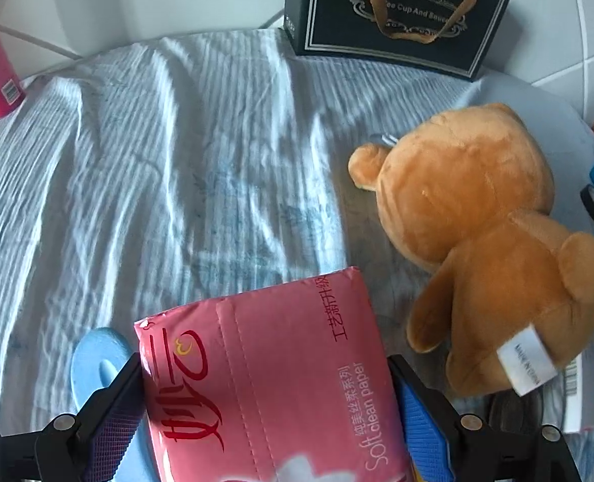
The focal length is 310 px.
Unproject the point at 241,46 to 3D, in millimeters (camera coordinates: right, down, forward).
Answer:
(-64, -253, 344)

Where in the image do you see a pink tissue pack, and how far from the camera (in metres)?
(275, 427), 0.083 metres

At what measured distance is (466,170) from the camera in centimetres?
14.5

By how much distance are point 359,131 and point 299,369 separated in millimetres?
236

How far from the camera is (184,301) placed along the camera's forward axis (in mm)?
179

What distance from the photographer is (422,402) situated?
7.8cm

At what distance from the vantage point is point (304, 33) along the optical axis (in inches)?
12.46

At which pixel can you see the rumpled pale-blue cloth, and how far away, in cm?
[123,188], 21.7 cm

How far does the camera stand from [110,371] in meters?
0.141

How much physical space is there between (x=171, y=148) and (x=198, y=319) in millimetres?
188

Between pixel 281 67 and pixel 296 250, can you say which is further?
pixel 281 67

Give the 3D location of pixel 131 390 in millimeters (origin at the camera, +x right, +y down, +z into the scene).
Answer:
(-52, 47, 82)

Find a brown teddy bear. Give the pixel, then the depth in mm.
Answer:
[488,249], 133 mm

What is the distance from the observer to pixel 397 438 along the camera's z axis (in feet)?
0.271

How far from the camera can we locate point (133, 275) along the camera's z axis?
0.183 meters

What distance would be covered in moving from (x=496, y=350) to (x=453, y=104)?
1.064ft

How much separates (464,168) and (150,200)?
0.682 feet

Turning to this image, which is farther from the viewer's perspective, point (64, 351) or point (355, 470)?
point (64, 351)

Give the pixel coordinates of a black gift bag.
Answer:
(397, 6)

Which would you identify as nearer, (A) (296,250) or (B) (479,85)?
(A) (296,250)

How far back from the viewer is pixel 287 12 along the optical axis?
34.9 cm
